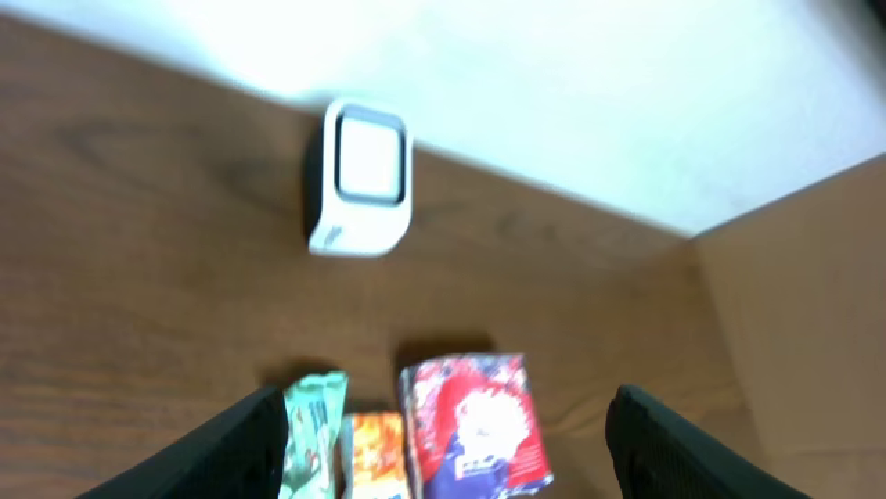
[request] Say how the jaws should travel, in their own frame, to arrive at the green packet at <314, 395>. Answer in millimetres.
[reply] The gripper should go 99 mm to the left, 173 mm down and 183 mm forward.
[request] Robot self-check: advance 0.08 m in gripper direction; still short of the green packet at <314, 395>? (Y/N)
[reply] Y.
